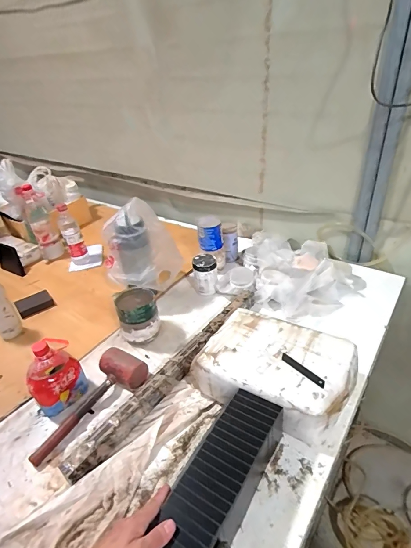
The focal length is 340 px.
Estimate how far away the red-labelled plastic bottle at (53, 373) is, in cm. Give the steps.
Endpoints: (34, 342), (69, 406)
True size: about 15.6 cm
Size in pixels = sqrt((69 - 34)^2 + (406 - 342)^2) = 73 px
Distance = focal length * true size / size in pixels = 340 * 15.6 / 73 = 72.7 cm
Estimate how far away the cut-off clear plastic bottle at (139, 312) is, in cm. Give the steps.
Endpoints: (131, 288), (144, 344)
True size: about 15.0 cm
Size in pixels = sqrt((144 - 131)^2 + (344 - 288)^2) = 57 px
Distance = focal length * true size / size in pixels = 340 * 15.0 / 57 = 89.5 cm
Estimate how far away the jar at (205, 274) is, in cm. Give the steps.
Endpoints: (204, 253), (204, 296)
True size: about 12.8 cm
Size in pixels = 296 - 253 = 43 px
Distance = focal length * true size / size in pixels = 340 * 12.8 / 43 = 101.2 cm
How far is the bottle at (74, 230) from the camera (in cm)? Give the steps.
Endpoints: (59, 203), (84, 264)
True size: about 22.7 cm
Size in pixels = sqrt((84 - 59)^2 + (264 - 203)^2) = 66 px
Distance = focal length * true size / size in pixels = 340 * 22.7 / 66 = 116.9 cm
